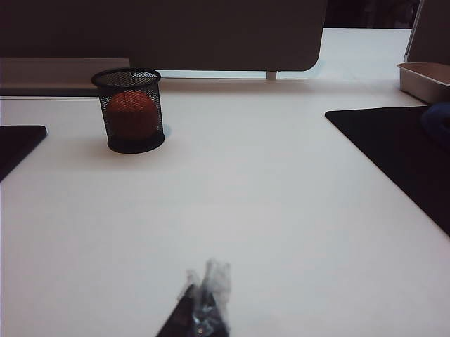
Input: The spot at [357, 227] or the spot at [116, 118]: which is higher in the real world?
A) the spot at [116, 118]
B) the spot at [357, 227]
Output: A
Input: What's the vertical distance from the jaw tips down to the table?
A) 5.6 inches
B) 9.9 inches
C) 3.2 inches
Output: A
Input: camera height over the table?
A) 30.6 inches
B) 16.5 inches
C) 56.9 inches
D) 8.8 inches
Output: D
